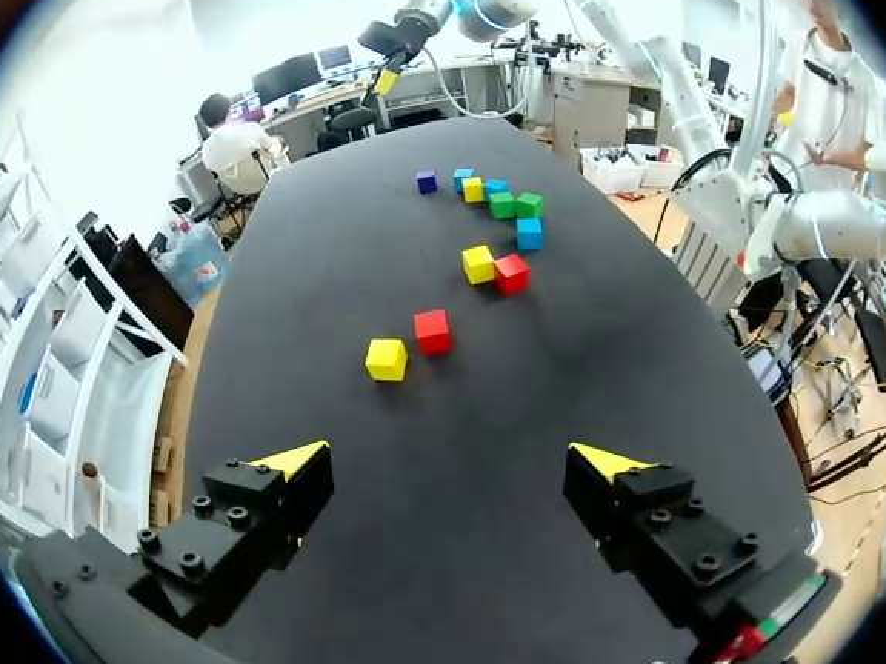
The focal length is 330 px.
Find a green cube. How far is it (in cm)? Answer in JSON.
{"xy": [529, 206], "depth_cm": 42.9}
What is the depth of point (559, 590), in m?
0.179
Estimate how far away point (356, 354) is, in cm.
34.3
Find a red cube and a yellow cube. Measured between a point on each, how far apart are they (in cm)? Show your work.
Red cube: at (434, 337), depth ~ 31.2 cm
Yellow cube: at (386, 360), depth ~ 29.9 cm
Difference across the image ~ 4.9 cm
Depth difference = 31.2 - 29.9 = 1.3 cm
Total distance = sqrt(difference across the image**2 + depth difference**2) = sqrt(4.9**2 + 1.3**2) = 5.1 cm
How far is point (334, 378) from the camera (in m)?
0.327
